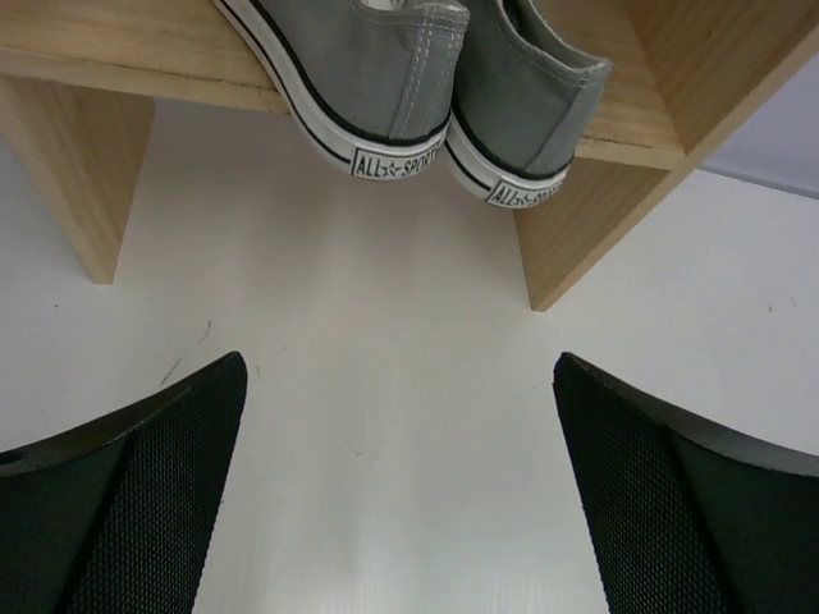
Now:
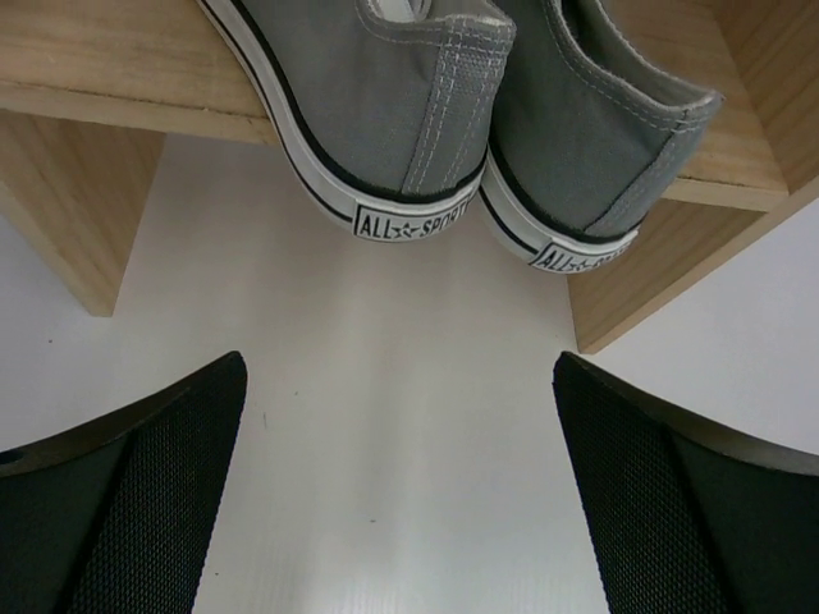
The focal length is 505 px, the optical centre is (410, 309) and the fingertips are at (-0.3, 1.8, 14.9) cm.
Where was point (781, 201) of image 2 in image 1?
[680, 160]
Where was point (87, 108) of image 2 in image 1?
[126, 80]
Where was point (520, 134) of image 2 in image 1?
[474, 97]
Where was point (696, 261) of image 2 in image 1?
[620, 216]
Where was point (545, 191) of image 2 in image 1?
[495, 139]
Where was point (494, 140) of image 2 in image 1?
[455, 101]
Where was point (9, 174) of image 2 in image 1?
[42, 142]
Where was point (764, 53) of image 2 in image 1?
[665, 45]
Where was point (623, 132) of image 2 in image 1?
[547, 90]
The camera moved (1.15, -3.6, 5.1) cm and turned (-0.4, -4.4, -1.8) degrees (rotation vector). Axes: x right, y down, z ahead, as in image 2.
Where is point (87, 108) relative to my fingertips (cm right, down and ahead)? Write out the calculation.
Same point in image 1: (126, 80)
Lens distortion: small
Without the rotation = (126, 80) rotated by (0.4, 4.4, 1.8) degrees = (181, 77)
Disparity in x = 181 - 87 = 94 px
Pixels from centre = 181 - 410 = -229 px
Depth = (focal length * move right - pixels from centre * move ahead) / disparity = (505 * 1.15 - (-229) * 5.1) / 94 = (580.75 - (-1167.9)) / 94 = 1748.65 / 94 = 18.6 cm
Right of the camera ≈ -12.1 cm
Down from the camera ≈ -7.6 cm
From the fingertips = (right, down, depth) - fingertips = (-12.1, -7.6, 18.6) - (-0.3, 1.8, 14.9) = (-11.8, -9.4, 3.7) cm
Between the fingers? no
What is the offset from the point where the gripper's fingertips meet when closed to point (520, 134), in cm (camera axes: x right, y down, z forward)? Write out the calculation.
Same point in image 1: (474, 97)
Lens distortion: small
Without the rotation = (474, 97) rotated by (0.4, 4.4, 1.8) degrees = (521, 93)
Disparity in y = 93 - 134 = -41 px
Pixels from centre = 93 - 309 = -216 px
Depth = (focal length * move down - pixels from centre * move ahead) / disparity = (505 * (-3.6) - (-216) * 5.1) / (-41) = (-1818 - (-1101.6)) / (-41) = -716.4 / (-41) = 17.5 cm
Right of the camera = (x - centre x) * depth / focal length = (520 - 410) * 17.5 / 505 = 3.8 cm
Down from the camera = (y - centre y) * depth / focal length = (134 - 309) * 17.5 / 505 = -6.1 cm
From the fingertips = (right, down, depth) - fingertips = (3.8, -6.1, 17.5) - (-0.3, 1.8, 14.9) = (4.1, -7.9, 2.6) cm
Between the fingers? no
